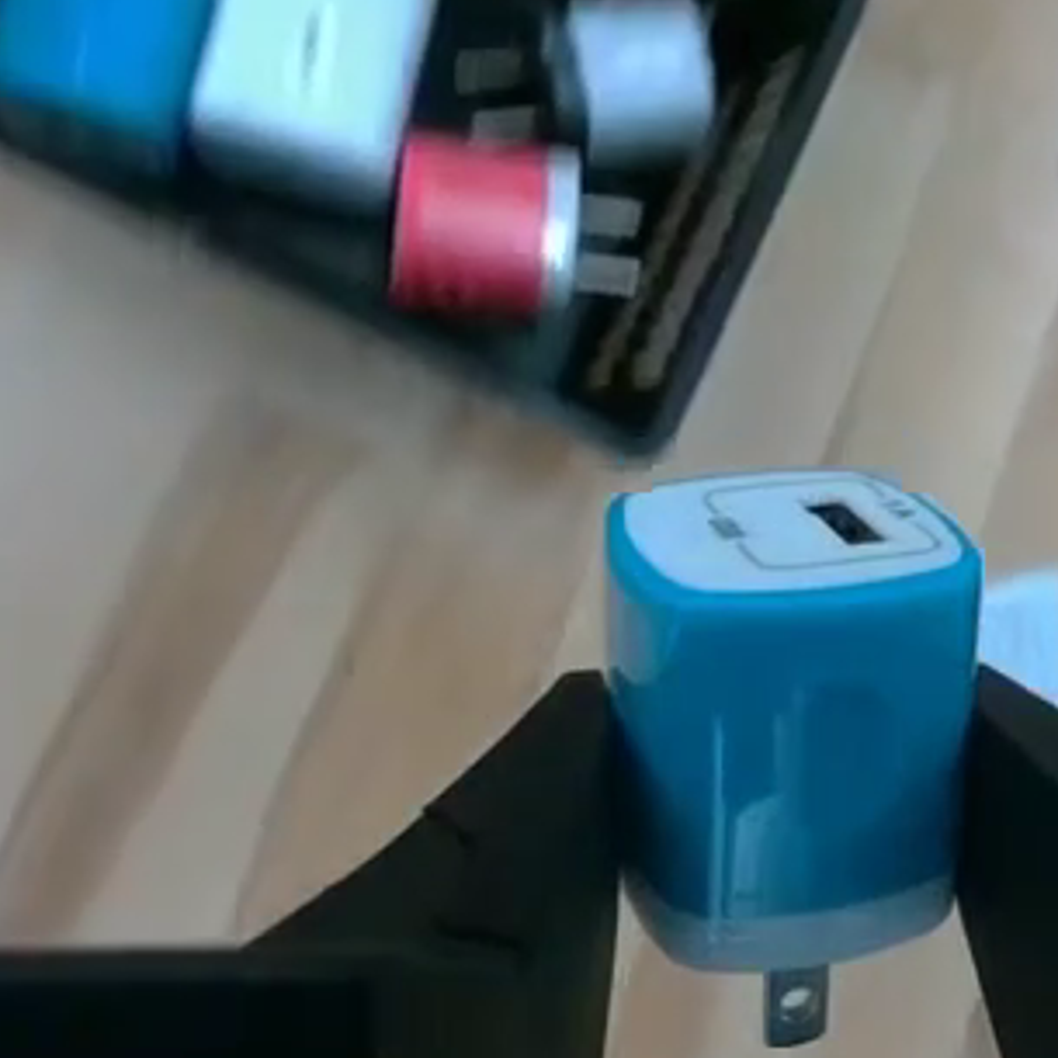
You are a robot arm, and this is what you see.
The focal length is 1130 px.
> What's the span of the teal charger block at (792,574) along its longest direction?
42 mm.
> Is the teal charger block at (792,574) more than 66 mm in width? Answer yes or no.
No.
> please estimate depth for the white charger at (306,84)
205 mm.
